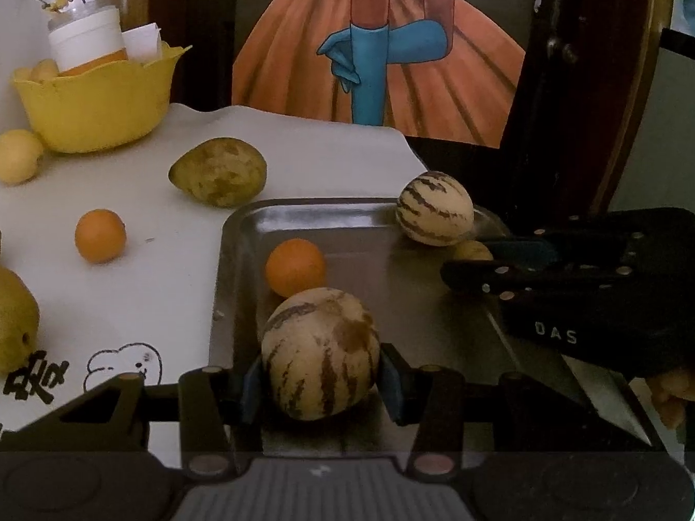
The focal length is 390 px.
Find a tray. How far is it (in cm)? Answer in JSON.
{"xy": [376, 264], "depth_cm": 24.5}
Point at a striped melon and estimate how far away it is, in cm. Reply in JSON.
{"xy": [319, 348], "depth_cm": 12.9}
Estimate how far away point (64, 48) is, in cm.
28.0
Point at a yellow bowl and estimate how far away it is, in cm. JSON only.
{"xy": [112, 105], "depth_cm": 31.0}
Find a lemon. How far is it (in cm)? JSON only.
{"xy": [17, 149], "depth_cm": 27.1}
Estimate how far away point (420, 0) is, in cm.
58.7
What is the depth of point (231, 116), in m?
0.461
